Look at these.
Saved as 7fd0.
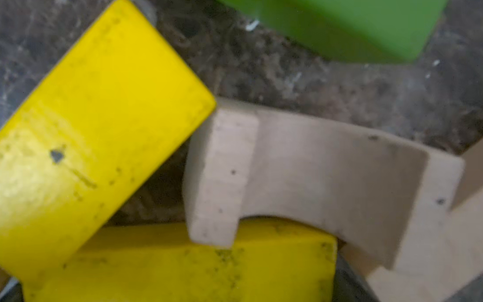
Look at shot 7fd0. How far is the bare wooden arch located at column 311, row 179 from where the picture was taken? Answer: 0.091 metres
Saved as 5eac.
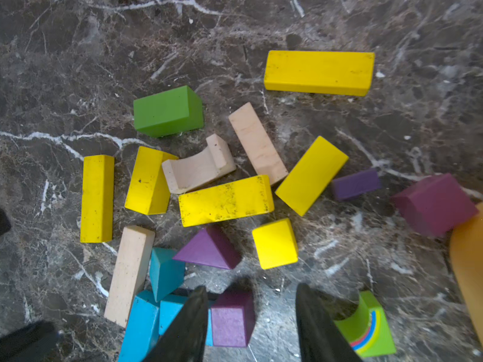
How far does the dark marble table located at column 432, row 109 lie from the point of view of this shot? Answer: 0.159 metres
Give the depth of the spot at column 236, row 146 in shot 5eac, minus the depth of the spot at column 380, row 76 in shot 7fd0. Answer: 0.105 metres
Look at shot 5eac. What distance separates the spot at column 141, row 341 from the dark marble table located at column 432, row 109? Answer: 0.326 metres
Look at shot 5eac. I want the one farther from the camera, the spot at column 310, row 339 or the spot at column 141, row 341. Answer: The spot at column 141, row 341
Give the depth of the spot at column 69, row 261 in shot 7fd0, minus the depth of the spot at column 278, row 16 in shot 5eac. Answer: -0.130 metres
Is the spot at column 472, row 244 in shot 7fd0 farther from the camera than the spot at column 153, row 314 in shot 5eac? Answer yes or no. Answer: No
